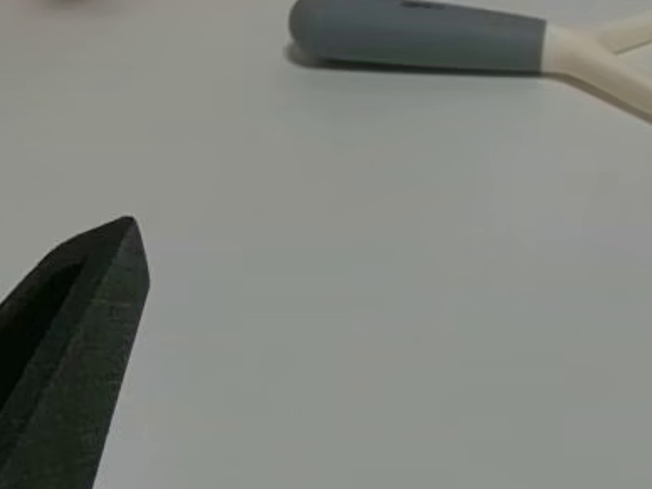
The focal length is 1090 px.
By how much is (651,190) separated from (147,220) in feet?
0.479

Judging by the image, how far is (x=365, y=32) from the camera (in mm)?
363

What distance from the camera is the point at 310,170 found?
1.096 feet

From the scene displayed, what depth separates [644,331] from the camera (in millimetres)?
265

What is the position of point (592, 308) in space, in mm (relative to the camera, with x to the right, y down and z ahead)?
(69, 16, 274)

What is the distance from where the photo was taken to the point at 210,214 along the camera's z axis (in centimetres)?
32.3

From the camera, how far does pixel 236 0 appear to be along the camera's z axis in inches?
16.82

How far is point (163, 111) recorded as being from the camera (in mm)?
370

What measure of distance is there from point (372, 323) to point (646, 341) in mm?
69

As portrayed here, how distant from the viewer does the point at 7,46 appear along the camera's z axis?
41.7 centimetres

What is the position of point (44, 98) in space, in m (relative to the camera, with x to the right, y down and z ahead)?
(-0.092, -0.049, 0.384)

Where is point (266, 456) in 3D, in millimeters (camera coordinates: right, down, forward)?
(-13, 48, 249)

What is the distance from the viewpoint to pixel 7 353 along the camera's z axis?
10.0 cm

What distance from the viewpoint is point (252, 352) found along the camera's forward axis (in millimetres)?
276
